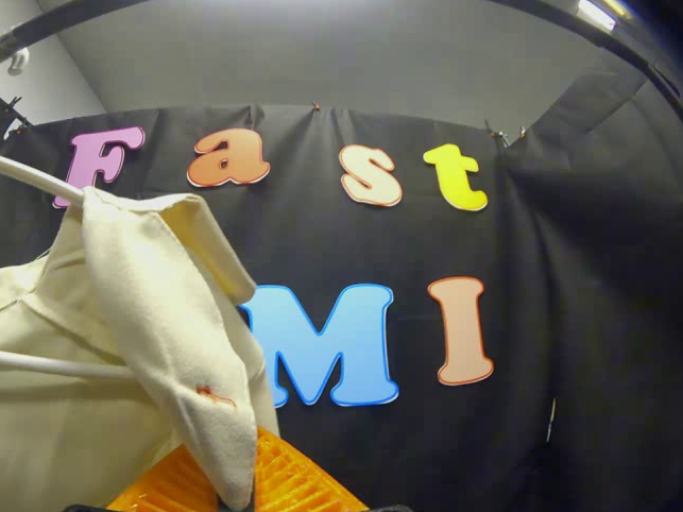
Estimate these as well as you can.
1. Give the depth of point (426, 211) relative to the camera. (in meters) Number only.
0.901
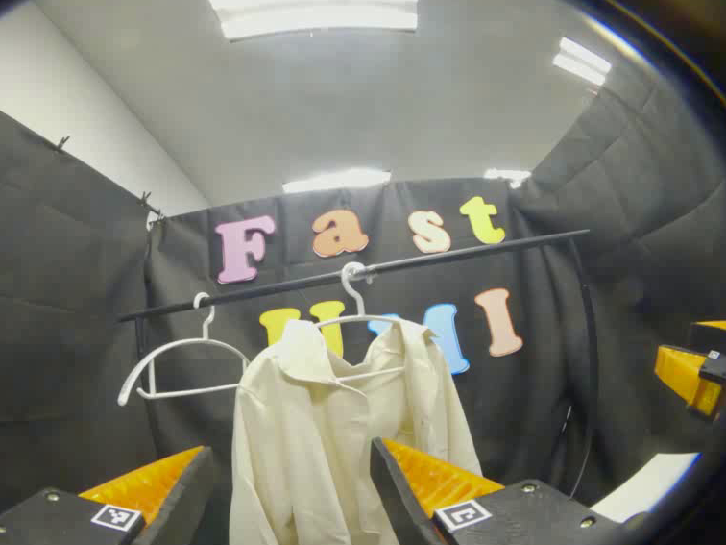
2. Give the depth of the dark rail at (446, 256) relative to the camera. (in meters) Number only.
0.513
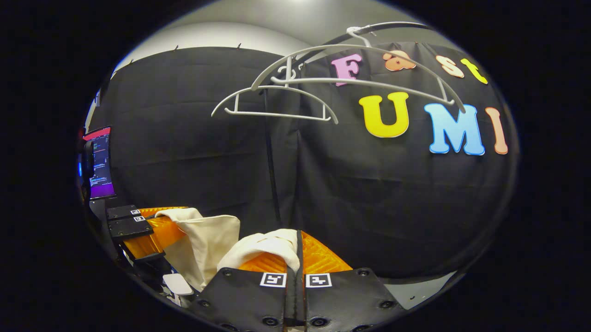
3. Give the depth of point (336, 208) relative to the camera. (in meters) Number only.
0.903
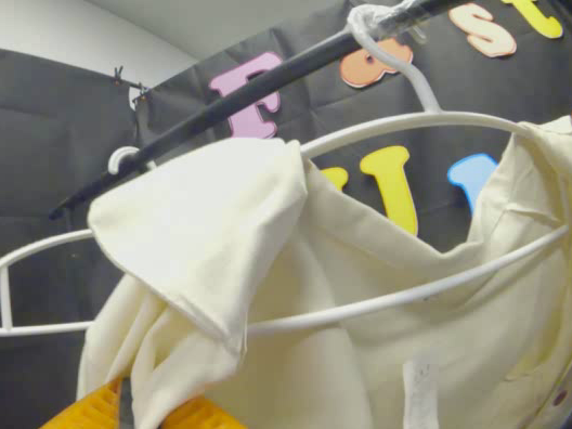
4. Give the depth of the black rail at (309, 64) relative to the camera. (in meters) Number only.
0.233
